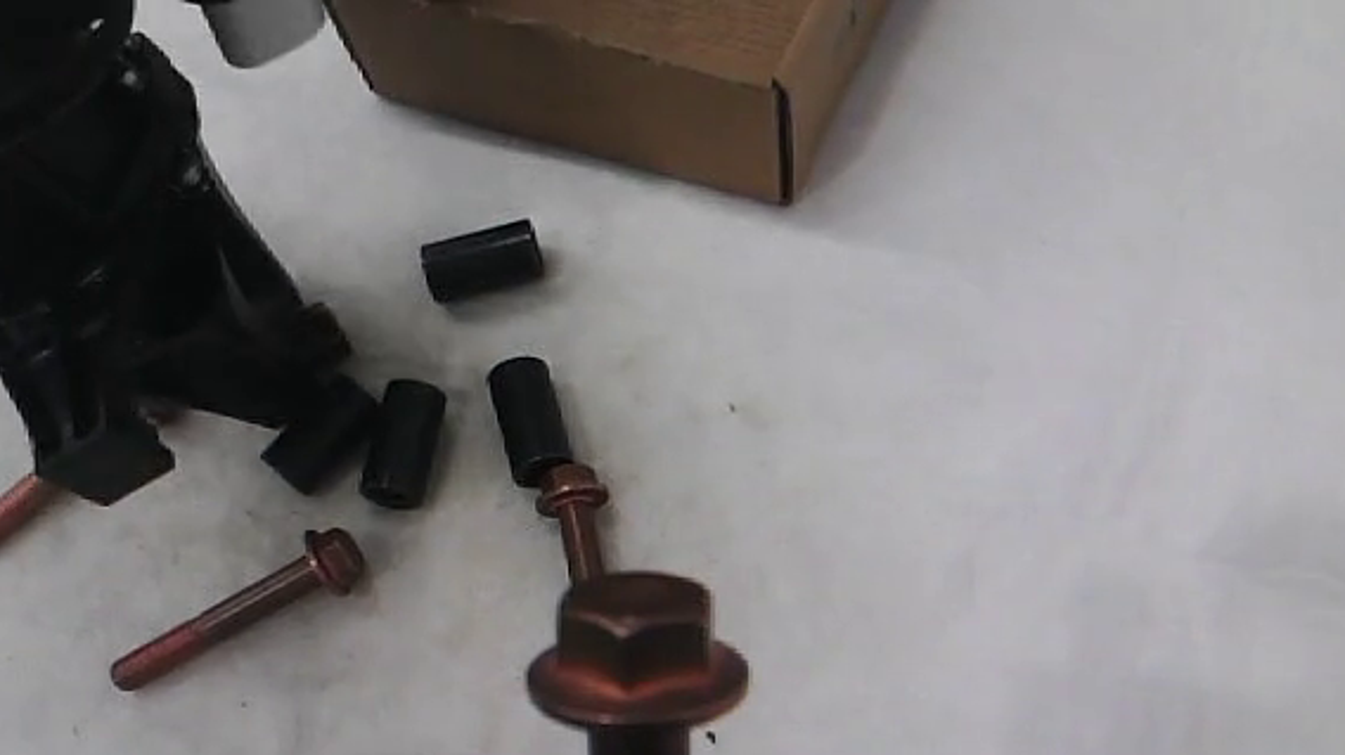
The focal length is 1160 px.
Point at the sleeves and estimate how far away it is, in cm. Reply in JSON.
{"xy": [484, 259], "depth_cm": 31.5}
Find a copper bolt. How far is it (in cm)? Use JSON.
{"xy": [638, 652], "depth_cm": 9.5}
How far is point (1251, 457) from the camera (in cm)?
27.7
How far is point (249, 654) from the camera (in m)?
0.30
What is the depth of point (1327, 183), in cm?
29.9
